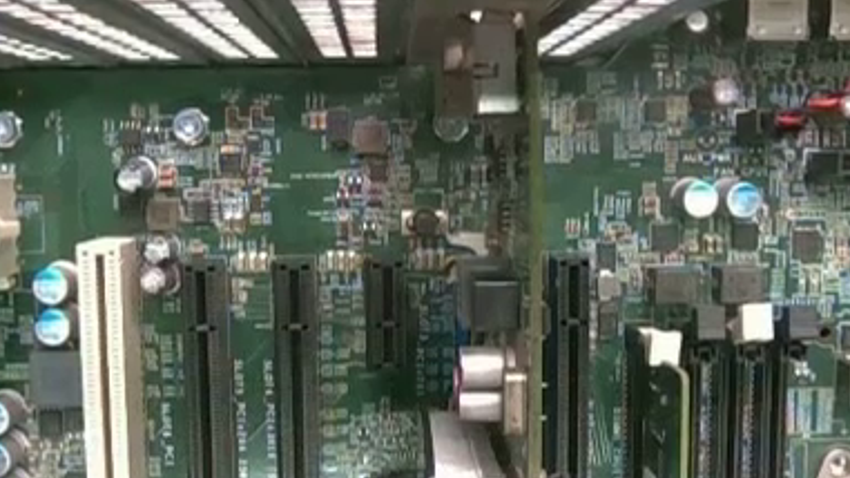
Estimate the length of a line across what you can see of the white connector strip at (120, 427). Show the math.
Real span: about 1.2 cm
Edges: (86, 429), (144, 427)
Span in the image = sqrt((144 - 86)^2 + (429 - 427)^2) = 58 px
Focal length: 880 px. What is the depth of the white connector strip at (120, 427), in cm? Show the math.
Distance from the camera = focal length * real span / span in the image = 880 * 1.2 / 58 = 18.2 cm
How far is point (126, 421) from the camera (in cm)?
19.0
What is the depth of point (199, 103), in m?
0.20
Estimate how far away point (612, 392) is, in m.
0.20
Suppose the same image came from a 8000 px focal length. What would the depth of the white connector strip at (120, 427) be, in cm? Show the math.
Distance from the camera = focal length * real span / span in the image = 8000 * 1.2 / 58 = 165.5 cm
